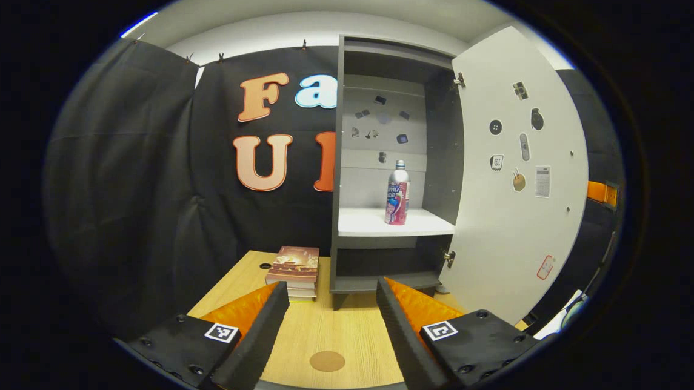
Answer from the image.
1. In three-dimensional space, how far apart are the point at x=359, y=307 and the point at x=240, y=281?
Roughly 49.6 centimetres
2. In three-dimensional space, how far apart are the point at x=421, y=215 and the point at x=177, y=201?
Roughly 114.3 centimetres
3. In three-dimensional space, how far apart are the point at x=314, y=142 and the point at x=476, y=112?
Roughly 71.0 centimetres
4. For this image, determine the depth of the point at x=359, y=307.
Roughly 57.3 centimetres
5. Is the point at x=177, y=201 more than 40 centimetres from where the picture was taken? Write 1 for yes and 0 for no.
1
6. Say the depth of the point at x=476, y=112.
Roughly 39.0 centimetres
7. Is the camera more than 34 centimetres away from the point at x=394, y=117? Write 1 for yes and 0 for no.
1
